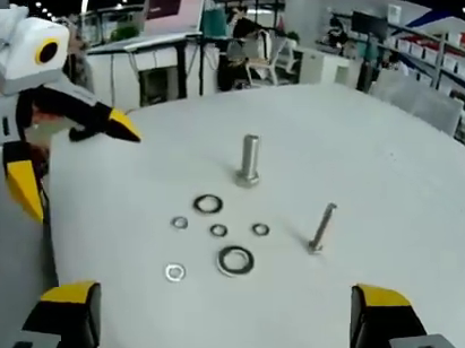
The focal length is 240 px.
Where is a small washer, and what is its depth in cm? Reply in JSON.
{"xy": [199, 200], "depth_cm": 28.5}
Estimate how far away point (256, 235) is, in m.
0.24
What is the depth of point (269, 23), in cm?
384.8
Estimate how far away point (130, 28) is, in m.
2.56
